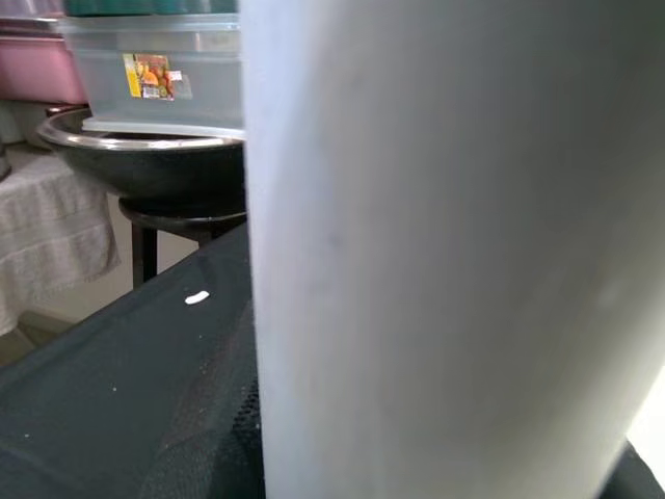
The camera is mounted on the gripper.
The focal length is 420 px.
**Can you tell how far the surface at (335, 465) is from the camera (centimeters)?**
Looks like 6.2 centimetres.

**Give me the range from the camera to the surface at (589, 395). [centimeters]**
Roughly 6.2 centimetres.

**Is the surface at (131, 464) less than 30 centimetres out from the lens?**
yep

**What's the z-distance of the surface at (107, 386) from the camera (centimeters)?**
Close to 23.1 centimetres.

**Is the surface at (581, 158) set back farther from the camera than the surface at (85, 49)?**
nope

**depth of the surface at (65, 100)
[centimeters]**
Its depth is about 65.3 centimetres.

